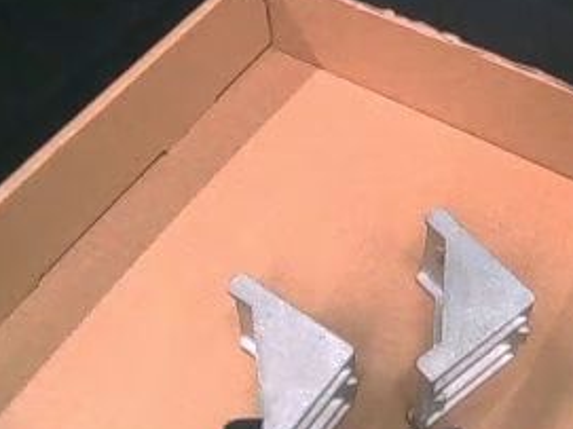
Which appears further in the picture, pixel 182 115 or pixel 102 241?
pixel 182 115

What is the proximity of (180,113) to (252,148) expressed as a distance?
0.094ft

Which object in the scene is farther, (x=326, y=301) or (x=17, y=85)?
(x=17, y=85)

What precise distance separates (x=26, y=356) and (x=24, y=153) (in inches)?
3.29

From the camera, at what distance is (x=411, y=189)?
0.286 m

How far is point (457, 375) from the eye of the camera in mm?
219

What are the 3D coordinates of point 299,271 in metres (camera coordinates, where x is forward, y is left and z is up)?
(0.271, -0.004, -0.018)

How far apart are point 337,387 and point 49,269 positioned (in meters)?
0.111

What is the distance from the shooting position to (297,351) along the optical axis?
213 mm

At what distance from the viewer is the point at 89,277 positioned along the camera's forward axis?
27.5 centimetres

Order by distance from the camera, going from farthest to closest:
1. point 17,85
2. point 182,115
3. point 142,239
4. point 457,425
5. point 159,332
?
point 17,85
point 182,115
point 142,239
point 159,332
point 457,425

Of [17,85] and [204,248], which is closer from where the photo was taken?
[204,248]

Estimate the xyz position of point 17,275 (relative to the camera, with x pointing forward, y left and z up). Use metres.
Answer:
(0.265, 0.082, -0.018)

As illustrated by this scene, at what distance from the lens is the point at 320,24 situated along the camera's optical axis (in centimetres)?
30.5

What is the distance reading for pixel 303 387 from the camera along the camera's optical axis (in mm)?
207

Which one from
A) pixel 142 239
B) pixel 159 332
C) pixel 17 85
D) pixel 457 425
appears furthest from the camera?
pixel 17 85

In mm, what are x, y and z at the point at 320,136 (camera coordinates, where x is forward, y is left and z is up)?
(303, -13, 29)

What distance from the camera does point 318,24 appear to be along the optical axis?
0.306 meters

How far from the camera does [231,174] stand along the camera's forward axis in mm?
295

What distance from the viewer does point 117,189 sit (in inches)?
11.38

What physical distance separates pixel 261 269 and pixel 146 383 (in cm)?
4.9
